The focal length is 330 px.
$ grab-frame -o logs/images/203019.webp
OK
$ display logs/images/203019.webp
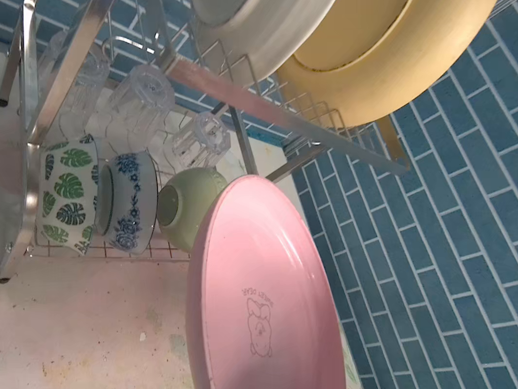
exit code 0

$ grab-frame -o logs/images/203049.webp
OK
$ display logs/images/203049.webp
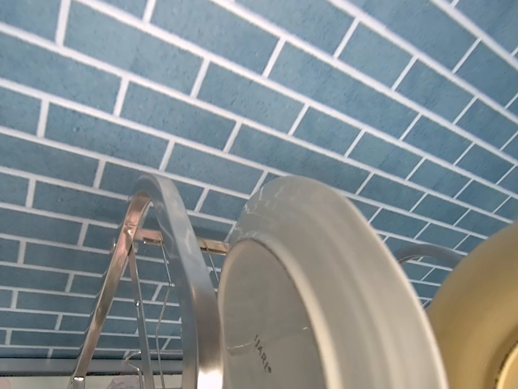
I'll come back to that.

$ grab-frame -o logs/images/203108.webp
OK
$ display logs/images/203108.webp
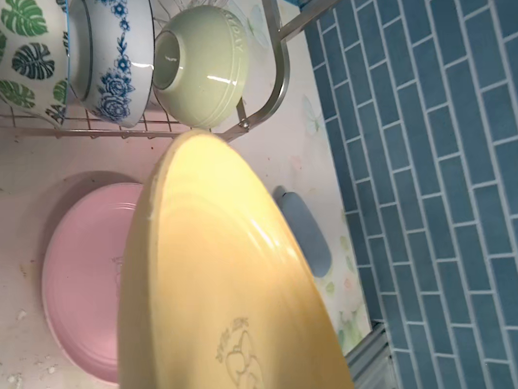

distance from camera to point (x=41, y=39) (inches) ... 7.6
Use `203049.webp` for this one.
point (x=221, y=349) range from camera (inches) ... 5.1
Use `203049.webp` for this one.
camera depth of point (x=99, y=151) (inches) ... 12.4
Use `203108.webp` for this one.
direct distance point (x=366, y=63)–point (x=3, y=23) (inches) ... 30.2
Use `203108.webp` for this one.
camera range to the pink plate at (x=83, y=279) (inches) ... 12.0
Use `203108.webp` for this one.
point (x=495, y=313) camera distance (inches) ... 28.2
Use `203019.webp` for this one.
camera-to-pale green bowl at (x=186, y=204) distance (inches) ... 16.1
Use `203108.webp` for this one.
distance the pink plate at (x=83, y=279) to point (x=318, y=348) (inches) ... 9.4
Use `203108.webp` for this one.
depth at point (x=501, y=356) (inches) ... 28.2
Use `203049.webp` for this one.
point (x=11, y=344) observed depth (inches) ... 16.0
